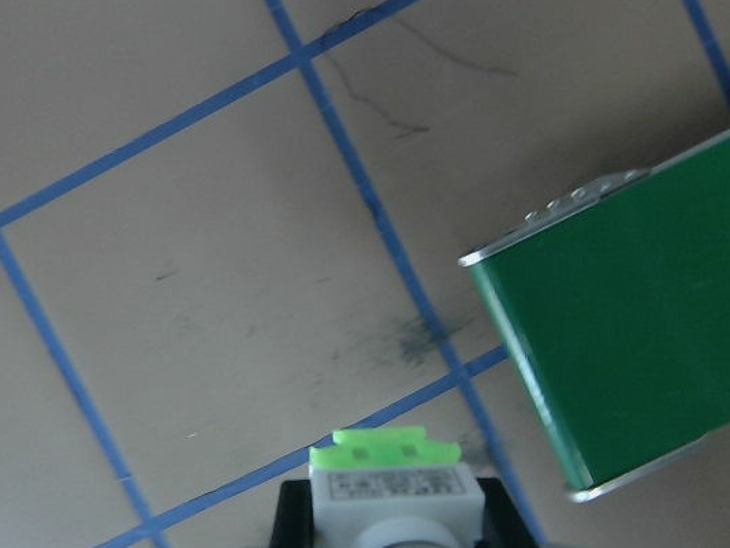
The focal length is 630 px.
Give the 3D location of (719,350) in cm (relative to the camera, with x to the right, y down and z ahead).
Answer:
(20.4, 4.4, 37.0)

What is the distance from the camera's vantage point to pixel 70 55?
416mm

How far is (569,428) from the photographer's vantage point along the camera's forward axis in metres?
0.369

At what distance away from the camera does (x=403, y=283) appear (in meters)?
0.432

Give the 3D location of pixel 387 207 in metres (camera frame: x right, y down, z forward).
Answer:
(0.015, -0.045, 0.428)

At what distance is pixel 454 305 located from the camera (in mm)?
434

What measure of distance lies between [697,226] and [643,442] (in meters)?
0.128

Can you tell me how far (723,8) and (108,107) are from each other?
41.2 centimetres

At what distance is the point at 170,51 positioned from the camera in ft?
1.369

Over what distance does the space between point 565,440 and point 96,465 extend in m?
0.315

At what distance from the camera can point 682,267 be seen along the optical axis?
0.367m

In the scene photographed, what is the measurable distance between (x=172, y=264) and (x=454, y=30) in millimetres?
244

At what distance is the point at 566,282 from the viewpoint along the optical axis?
1.196ft

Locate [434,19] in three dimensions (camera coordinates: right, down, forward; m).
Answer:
(0.045, -0.167, 0.420)

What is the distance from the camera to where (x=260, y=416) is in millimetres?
437

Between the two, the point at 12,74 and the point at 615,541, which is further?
the point at 615,541

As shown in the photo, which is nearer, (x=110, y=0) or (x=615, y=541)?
(x=110, y=0)

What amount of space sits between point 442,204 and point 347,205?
0.064 m

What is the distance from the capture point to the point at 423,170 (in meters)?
0.427

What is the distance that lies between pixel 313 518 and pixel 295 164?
31.5 cm
